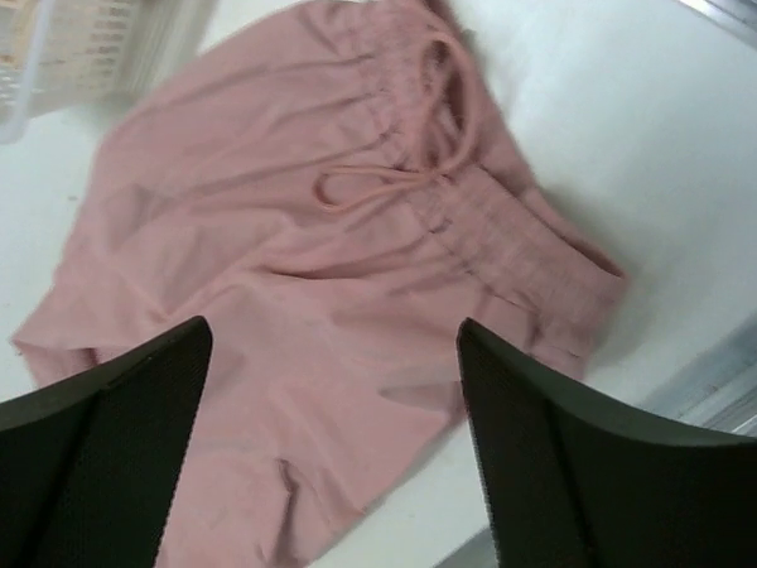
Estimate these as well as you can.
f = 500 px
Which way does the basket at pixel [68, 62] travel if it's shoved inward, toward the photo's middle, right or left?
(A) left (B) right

(B)

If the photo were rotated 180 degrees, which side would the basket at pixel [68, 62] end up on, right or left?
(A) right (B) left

(A)

